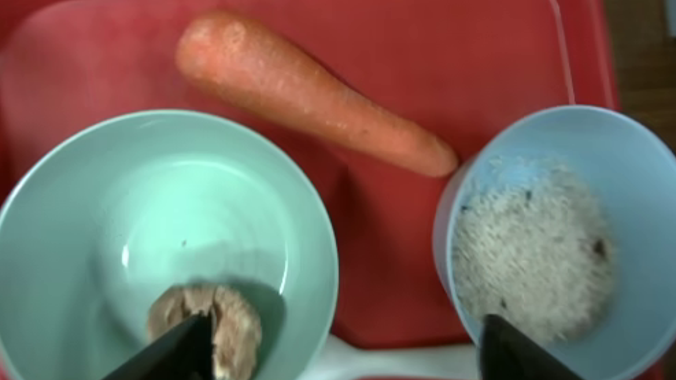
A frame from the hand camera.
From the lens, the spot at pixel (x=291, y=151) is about 21.0 cm away.
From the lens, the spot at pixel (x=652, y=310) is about 19.9 cm away.
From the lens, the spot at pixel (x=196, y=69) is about 17.5 cm away.
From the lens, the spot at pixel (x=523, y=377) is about 7.1 cm away.
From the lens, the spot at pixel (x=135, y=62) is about 19.9 cm away.
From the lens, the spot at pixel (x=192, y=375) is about 8.5 cm away.
